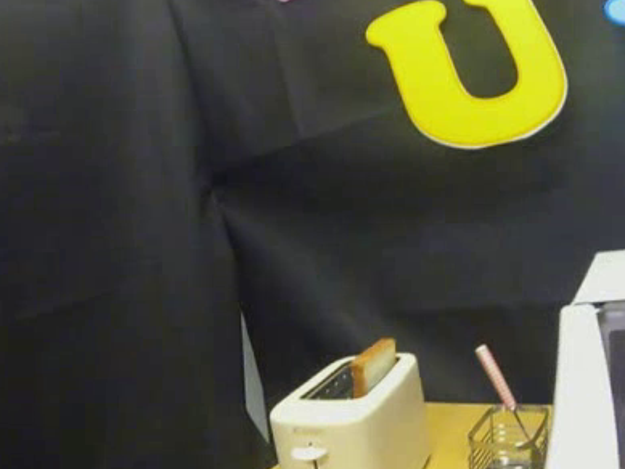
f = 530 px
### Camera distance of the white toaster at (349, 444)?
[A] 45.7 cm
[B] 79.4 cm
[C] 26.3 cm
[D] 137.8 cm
A

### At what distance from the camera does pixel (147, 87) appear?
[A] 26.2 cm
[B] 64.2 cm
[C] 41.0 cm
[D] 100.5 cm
D

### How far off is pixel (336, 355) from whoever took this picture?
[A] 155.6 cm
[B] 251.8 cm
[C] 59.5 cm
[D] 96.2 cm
D

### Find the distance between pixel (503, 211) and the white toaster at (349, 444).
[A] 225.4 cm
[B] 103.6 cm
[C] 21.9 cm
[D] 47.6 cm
D

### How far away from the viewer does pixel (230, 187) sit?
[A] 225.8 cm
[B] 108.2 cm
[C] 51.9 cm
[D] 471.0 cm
B

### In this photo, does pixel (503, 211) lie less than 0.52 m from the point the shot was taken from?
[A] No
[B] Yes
A

